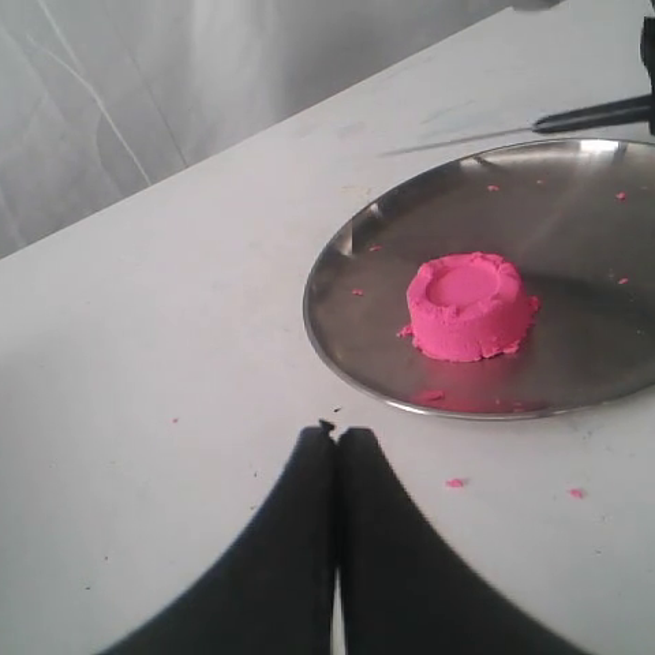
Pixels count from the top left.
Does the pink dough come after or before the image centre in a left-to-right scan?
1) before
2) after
2) after
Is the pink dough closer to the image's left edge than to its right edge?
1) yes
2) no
2) no
